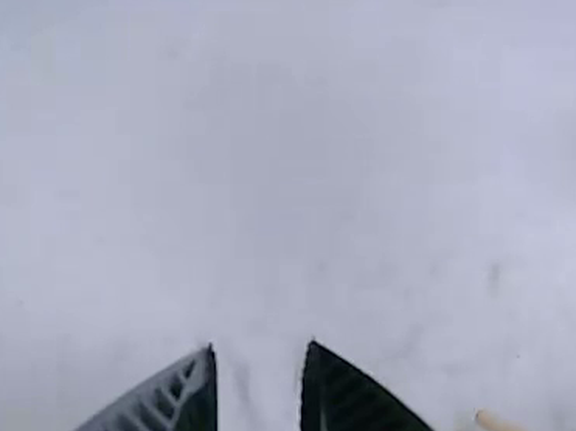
Work out how far the spot at pixel x=544, y=127 is from the camera's viewpoint. Measure in inches. No need to be exact.

approximately 12 inches

Range to the spot at pixel x=573, y=427, in inches? No need to be exact.

approximately 9 inches

Depth estimate for the spot at pixel x=112, y=151, please. Measure in inches. No need to be exact.

approximately 13 inches

Is the spot at pixel x=461, y=261 nearer to the camera than the spot at pixel x=25, y=160, or the other way round?

the spot at pixel x=461, y=261

camera to the spot at pixel x=120, y=354 distance pls
Measure in inches. No need to be exact.

approximately 10 inches

